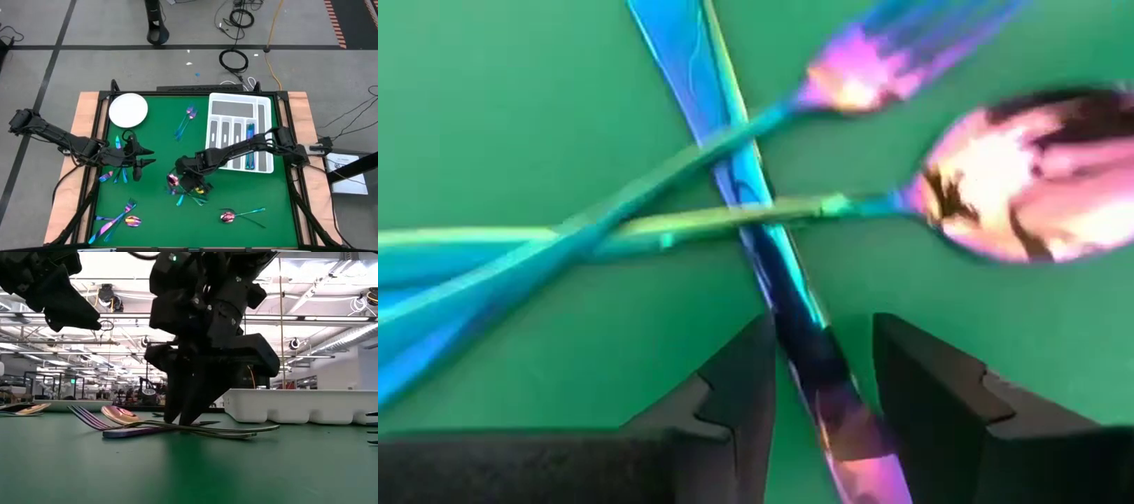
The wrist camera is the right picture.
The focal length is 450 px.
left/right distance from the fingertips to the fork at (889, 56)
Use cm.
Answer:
Right by 1.7 cm.
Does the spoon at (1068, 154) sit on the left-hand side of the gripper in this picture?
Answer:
Nope.
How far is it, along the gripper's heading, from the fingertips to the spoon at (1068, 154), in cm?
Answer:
0.7 cm.
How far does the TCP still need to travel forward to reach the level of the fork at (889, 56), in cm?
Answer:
2.7 cm.
